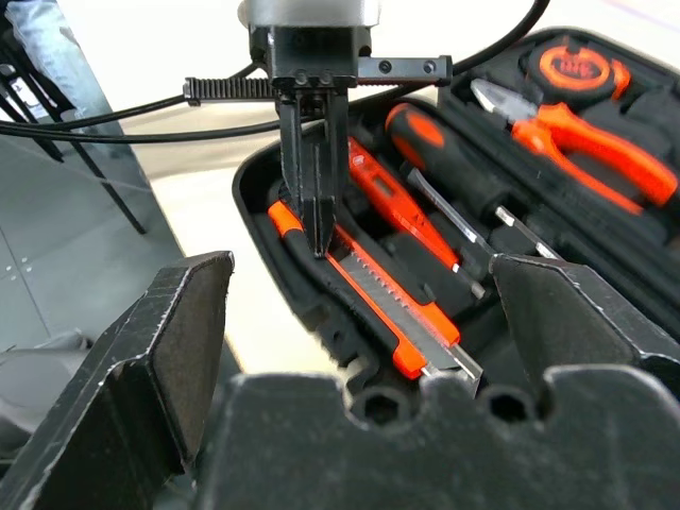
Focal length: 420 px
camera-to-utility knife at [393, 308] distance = 0.191 meters
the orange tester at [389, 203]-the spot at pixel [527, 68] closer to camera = the orange tester at [389, 203]
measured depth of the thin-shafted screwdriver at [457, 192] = 0.231 meters
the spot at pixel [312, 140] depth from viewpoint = 0.199 meters
